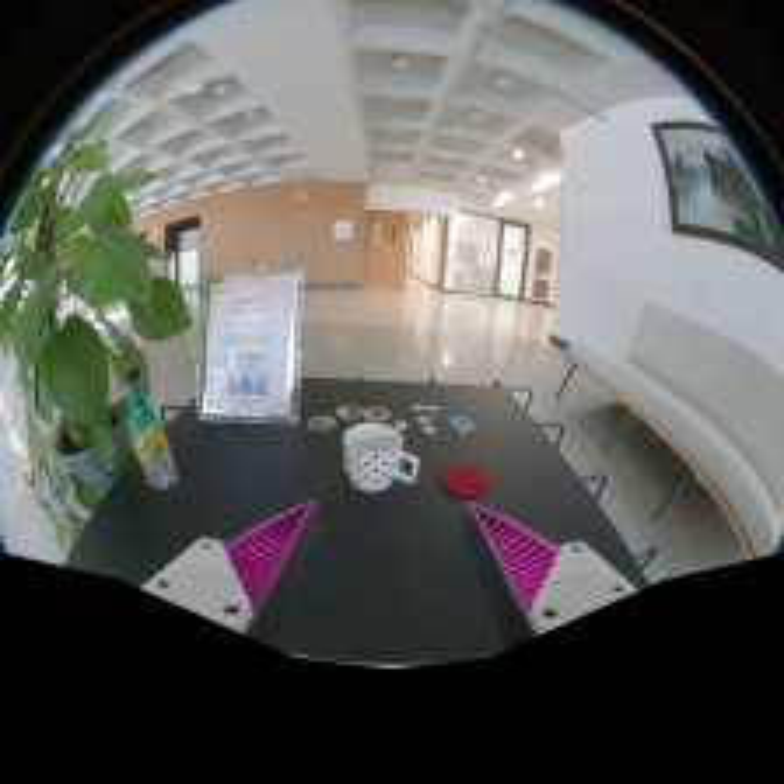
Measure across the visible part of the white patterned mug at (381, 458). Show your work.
Physical size ≈ 11.0 cm
Opposite edges: (381, 425), (381, 491)
Size in the image = 491 - 425 = 66 px
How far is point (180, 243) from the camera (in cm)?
618.2
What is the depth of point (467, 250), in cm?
679.0
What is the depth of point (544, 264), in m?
6.957
